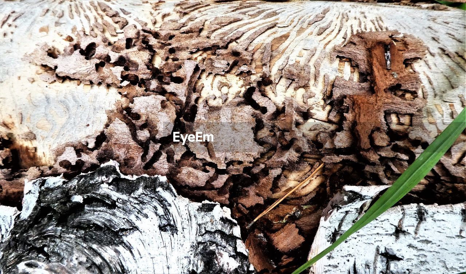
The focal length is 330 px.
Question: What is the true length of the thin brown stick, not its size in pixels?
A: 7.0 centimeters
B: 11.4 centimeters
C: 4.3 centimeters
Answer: A: 7.0 centimeters

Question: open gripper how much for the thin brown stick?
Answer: 0.2 centimeters.

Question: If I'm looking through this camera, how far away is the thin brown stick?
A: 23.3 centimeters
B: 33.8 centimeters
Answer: A: 23.3 centimeters

